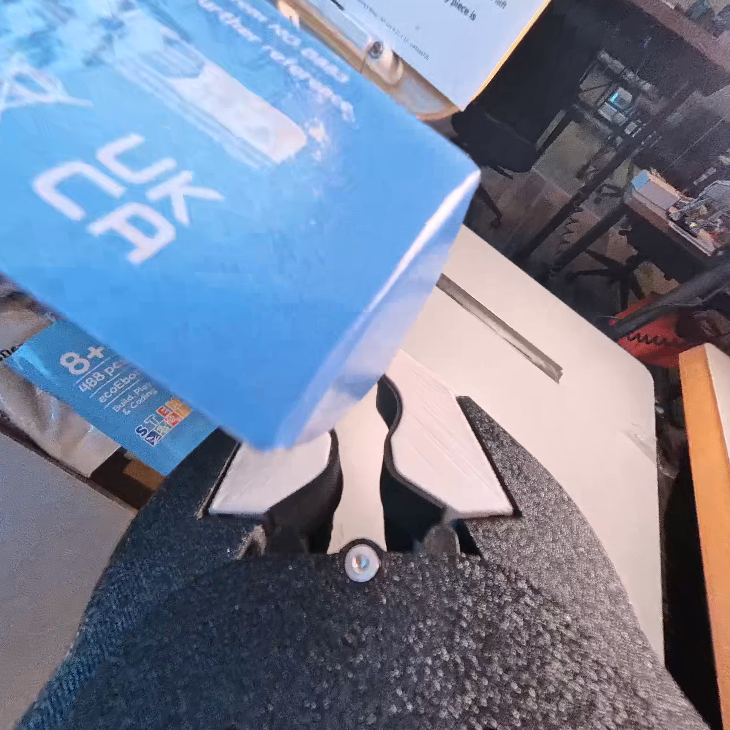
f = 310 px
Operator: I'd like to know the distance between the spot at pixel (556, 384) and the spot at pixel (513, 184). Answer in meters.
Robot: 2.961 meters
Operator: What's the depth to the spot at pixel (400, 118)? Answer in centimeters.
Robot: 5.9 centimeters
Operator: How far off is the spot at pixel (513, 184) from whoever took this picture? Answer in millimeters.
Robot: 2649 millimeters
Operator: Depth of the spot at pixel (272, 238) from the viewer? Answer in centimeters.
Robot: 5.2 centimeters
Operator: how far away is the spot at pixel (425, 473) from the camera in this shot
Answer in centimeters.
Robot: 7.1 centimeters
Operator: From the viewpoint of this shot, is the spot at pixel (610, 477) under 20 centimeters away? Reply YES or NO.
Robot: NO
